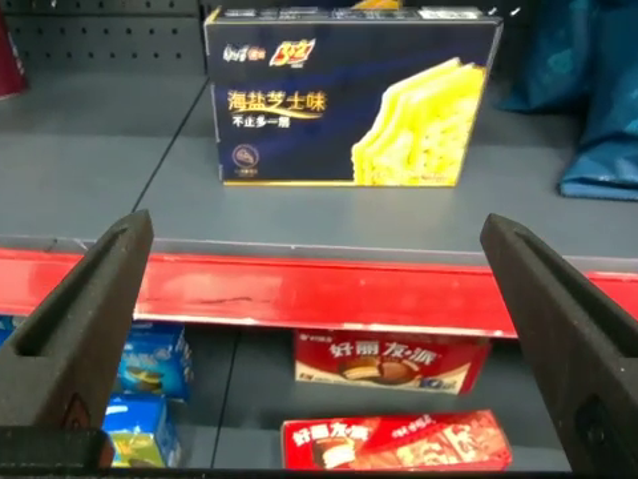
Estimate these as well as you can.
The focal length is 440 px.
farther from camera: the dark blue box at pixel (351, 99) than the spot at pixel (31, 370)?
yes
